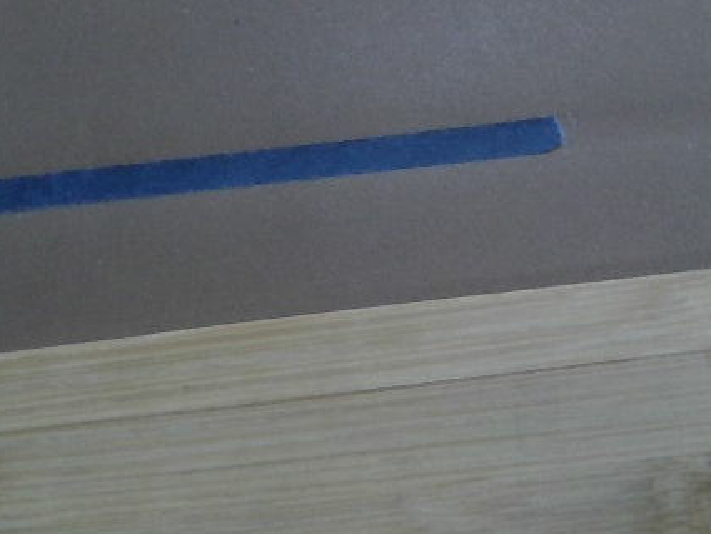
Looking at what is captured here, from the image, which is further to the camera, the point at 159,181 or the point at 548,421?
the point at 159,181

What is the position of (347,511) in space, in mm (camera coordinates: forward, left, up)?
(177, 2, -57)

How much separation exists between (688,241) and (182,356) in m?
0.13

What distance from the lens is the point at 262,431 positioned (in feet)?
0.60

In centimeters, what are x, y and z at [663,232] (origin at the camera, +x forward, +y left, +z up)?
(20.3, -8.1, 0.9)

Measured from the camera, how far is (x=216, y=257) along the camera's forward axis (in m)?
0.21

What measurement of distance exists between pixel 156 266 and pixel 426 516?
0.315 feet

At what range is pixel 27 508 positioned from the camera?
0.592 ft

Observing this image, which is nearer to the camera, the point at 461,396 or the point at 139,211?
the point at 461,396

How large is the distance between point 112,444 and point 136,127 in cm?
8.8

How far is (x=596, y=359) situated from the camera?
18.2 cm

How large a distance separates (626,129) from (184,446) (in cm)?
14.2

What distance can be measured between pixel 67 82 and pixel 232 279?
7.5 cm

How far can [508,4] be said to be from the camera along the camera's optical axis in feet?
0.72

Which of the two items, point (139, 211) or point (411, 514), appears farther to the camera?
point (139, 211)

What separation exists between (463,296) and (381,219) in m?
0.03

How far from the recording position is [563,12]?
8.55 inches

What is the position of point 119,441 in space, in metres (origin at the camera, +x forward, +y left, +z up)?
(0.183, 0.056, -0.042)

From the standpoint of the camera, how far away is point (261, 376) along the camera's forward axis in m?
0.18

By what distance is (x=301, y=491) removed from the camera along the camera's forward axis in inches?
7.01

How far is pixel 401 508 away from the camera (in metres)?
0.18
